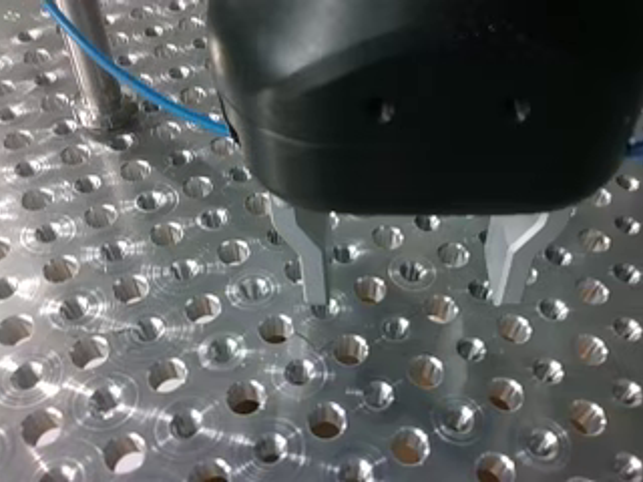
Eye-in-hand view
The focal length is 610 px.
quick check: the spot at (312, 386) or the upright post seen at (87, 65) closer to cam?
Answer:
The spot at (312, 386).
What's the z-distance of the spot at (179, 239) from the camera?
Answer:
Approximately 18 centimetres.
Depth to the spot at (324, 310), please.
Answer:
Its depth is about 16 centimetres.
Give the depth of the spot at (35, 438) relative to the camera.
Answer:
Depth: 14 centimetres.
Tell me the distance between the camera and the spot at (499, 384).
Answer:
Approximately 15 centimetres.
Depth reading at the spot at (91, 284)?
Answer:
Depth: 17 centimetres.
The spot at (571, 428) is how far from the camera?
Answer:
14 centimetres or so.
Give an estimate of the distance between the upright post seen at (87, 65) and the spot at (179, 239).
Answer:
Estimated: 6 centimetres.
